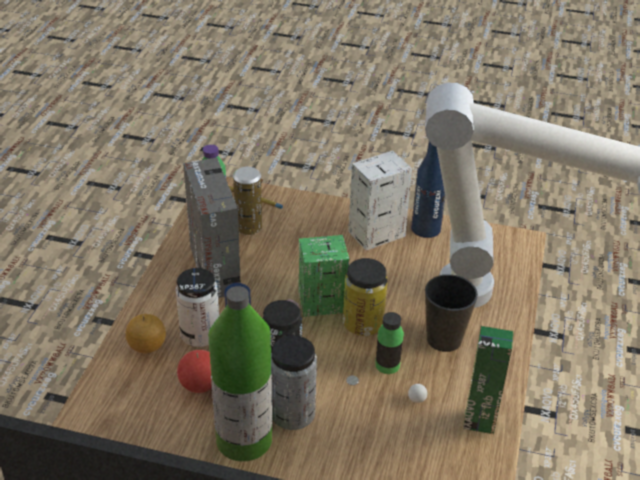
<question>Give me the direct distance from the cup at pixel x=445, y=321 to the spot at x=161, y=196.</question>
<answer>1.74 m</answer>
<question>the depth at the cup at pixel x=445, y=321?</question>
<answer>1.61 m</answer>
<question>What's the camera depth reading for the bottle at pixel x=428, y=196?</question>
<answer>1.84 m</answer>
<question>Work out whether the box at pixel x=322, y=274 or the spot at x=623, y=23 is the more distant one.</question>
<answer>the spot at x=623, y=23</answer>
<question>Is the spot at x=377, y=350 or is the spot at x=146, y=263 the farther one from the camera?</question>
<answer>the spot at x=146, y=263</answer>
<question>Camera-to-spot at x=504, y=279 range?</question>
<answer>1.82 m</answer>
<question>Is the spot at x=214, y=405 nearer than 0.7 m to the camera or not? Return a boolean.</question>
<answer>false</answer>
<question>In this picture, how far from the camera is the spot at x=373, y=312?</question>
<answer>1.65 m</answer>
